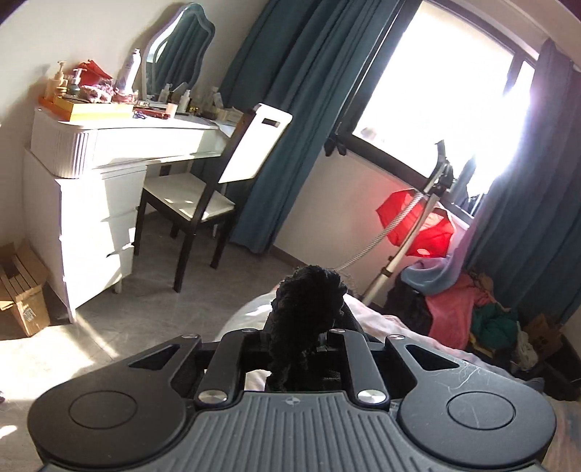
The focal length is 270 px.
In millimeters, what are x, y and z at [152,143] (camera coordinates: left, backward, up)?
(481, -788, 380)

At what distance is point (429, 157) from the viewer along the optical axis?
57.73 inches

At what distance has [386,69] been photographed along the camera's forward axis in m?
1.321

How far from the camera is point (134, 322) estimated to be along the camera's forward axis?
95.5cm

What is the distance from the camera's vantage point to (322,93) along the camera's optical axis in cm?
129.4

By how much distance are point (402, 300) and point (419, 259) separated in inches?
9.05

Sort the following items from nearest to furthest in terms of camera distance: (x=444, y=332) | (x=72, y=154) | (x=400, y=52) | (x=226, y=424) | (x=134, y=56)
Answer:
(x=226, y=424) → (x=72, y=154) → (x=134, y=56) → (x=444, y=332) → (x=400, y=52)

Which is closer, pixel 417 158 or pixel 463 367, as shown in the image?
pixel 463 367

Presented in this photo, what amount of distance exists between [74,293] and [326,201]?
4.626 feet

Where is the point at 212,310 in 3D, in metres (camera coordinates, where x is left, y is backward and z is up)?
(0.373, -1.215, -0.262)

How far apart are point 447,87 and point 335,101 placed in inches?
29.51

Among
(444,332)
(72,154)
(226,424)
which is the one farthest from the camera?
(444,332)

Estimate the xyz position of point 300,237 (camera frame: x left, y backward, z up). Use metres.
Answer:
(-0.049, -1.760, 0.104)

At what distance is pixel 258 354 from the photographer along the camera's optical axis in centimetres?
9.1

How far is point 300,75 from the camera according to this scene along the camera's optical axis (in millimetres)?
1300

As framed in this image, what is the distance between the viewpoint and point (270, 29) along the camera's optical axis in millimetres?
1218

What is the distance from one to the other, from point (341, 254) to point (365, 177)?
503 millimetres

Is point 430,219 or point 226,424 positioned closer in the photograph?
point 226,424

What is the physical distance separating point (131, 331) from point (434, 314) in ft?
4.313

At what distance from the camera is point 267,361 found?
0.305 feet

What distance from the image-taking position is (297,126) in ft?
4.636

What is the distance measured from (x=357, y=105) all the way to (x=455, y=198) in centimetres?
84.4
